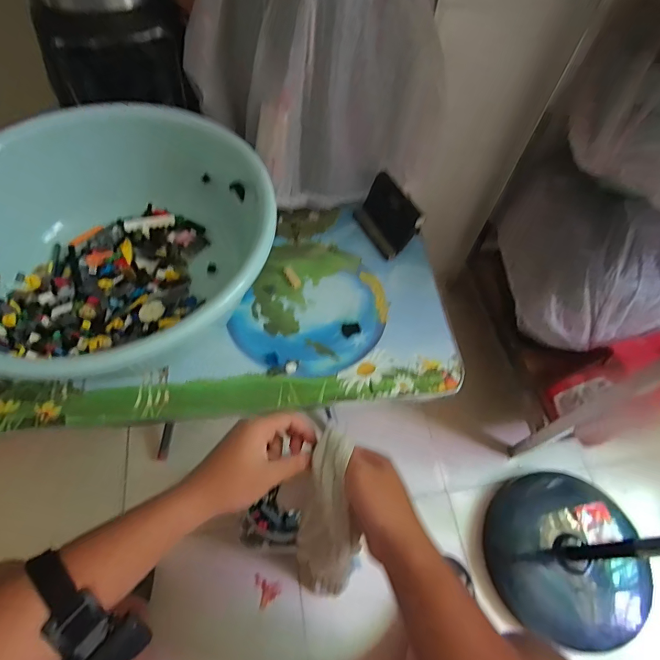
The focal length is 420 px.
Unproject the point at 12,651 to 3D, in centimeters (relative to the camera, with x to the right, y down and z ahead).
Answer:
(-21.8, 22.1, 28.8)

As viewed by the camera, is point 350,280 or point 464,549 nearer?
point 350,280

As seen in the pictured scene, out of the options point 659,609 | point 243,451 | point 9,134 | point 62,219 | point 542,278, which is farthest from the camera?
point 659,609

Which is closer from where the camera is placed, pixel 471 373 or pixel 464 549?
pixel 464 549

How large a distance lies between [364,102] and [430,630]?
0.546 metres

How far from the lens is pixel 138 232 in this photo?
566 mm

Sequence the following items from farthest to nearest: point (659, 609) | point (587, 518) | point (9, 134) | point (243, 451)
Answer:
point (659, 609) → point (587, 518) → point (9, 134) → point (243, 451)

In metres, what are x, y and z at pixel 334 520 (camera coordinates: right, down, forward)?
(0.005, 0.182, 0.401)

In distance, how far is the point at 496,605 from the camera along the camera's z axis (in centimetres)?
81.8

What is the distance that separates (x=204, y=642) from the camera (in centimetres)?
77.0

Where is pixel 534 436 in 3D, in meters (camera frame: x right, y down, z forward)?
(0.430, 0.223, 0.882)

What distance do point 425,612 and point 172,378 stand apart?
34.3 centimetres

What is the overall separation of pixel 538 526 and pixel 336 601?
45.4 cm

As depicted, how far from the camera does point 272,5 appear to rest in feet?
1.451

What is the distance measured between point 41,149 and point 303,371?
1.370ft

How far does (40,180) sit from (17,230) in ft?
0.224

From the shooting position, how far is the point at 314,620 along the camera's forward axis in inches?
30.66

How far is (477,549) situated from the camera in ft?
2.879

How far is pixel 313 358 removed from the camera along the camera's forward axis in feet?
1.651

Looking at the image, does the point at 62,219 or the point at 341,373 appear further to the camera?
the point at 62,219

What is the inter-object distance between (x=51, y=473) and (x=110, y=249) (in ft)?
2.141

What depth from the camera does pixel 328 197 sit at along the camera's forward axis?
0.589m

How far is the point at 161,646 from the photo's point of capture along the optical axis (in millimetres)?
759
